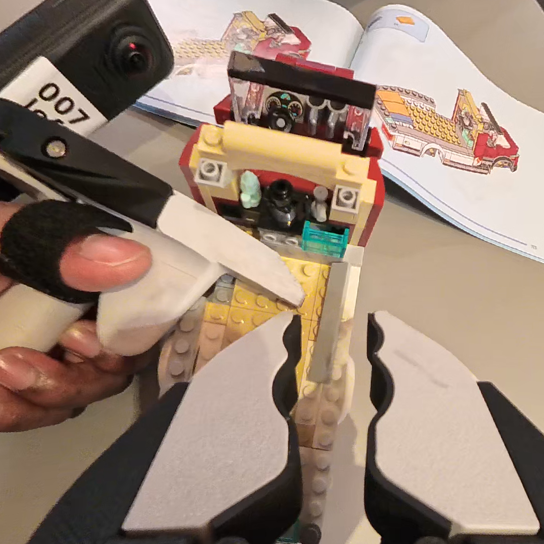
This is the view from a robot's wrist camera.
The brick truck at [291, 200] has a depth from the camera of 5 in.
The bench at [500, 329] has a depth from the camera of 9 in.
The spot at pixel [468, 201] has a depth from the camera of 10 in.
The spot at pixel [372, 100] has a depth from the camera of 5 in.
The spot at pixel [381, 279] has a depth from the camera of 9 in.
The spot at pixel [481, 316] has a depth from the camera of 9 in.
